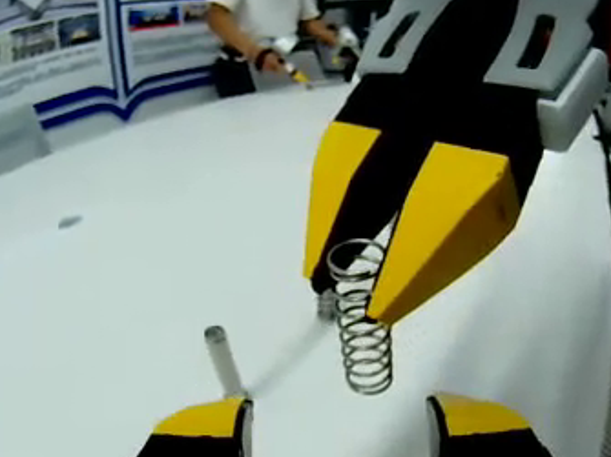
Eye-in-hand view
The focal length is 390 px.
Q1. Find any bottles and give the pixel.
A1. Not in frame

Q2. Locate a metal pin with one point.
A2. (216,348)

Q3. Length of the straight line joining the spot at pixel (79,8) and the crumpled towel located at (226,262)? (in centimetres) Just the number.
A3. Crumpled towel not found

